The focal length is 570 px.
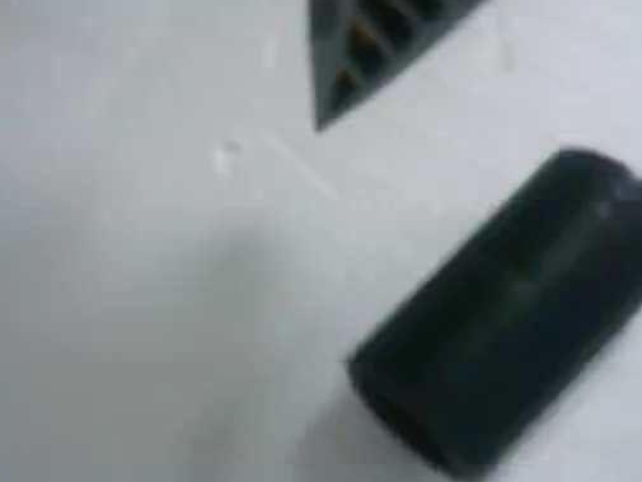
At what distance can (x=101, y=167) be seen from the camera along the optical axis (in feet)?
0.527

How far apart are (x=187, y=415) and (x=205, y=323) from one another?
3.1cm

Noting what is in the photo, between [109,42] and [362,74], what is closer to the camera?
[362,74]

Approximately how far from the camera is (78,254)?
0.546ft

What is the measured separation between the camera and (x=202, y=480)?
18.2 cm

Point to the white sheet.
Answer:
[80,380]

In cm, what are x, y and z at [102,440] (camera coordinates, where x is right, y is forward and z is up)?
(-6.9, 18.0, -6.3)

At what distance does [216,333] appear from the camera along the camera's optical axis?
17.1 cm

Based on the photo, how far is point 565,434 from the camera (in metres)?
0.174

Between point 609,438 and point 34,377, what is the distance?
0.175m

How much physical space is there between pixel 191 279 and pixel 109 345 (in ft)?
0.110

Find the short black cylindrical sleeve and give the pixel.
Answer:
[518,309]

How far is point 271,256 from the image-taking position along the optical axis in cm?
16.5

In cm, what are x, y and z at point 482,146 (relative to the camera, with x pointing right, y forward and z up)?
(4.3, 15.6, 2.5)

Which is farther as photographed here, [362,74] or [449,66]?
[449,66]

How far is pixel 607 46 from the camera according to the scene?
0.491 ft

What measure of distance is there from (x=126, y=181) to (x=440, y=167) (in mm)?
88

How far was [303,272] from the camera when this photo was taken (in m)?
0.166
